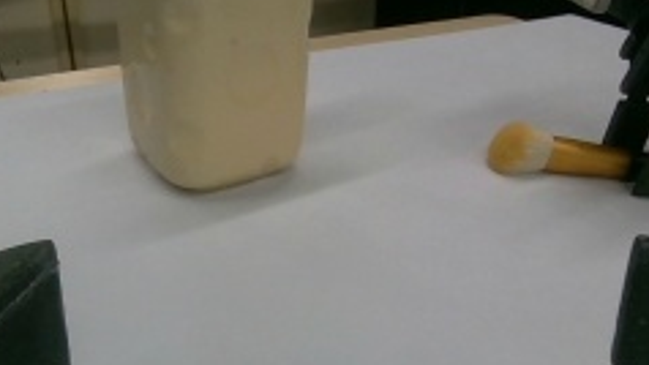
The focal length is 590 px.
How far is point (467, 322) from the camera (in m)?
0.238
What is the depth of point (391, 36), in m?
0.653
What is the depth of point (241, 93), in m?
0.288
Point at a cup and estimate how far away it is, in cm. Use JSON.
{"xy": [211, 25], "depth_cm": 26.2}
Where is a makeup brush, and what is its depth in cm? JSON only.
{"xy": [527, 151], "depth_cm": 33.7}
